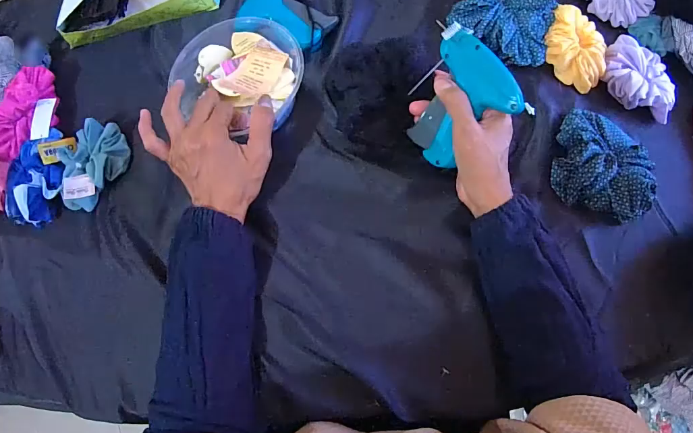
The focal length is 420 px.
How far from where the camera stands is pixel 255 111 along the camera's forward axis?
371 millimetres

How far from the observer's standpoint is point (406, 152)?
41.8 centimetres

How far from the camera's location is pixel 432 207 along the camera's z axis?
413 millimetres

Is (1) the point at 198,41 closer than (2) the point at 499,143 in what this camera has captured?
No

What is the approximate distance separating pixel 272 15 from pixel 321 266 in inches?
11.97

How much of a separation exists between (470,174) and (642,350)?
0.305 metres

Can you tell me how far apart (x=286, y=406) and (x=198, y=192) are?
22.4 cm

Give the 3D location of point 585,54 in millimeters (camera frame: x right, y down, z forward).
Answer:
(291, -200, 420)

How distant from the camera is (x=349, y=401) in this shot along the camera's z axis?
37.9 cm

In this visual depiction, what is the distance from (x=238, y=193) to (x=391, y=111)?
0.175 meters

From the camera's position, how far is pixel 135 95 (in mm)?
486

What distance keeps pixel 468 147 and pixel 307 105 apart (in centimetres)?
18.6

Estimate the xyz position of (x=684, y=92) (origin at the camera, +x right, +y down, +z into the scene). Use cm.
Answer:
(50.0, -18.6, 44.4)

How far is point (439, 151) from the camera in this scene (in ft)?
1.302

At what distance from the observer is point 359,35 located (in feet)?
1.514

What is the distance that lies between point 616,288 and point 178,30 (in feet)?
2.087

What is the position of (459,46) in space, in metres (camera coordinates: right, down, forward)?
(0.105, -0.161, 0.360)

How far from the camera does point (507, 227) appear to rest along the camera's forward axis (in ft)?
1.139

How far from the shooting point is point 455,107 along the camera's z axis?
14.05 inches
